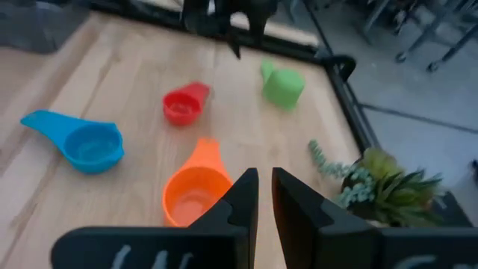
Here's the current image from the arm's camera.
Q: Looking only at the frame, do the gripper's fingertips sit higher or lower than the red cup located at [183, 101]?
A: lower
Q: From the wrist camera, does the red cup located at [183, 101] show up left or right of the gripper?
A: left
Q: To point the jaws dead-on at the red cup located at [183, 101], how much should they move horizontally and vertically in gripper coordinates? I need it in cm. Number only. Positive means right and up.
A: (-10.4, -3.2)
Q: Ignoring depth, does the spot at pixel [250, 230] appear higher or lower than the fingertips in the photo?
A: lower
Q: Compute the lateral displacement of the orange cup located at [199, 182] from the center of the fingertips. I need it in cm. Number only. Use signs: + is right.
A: -6.2
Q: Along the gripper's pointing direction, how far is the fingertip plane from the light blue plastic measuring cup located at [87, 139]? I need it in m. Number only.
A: 0.193
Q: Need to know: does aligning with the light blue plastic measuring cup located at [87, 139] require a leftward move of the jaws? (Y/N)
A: Y
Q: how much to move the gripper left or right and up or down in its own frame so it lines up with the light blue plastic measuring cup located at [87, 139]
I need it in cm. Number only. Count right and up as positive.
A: (-21.0, -5.8)
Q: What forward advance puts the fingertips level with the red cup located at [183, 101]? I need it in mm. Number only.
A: 294
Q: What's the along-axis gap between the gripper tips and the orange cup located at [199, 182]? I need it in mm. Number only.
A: 170
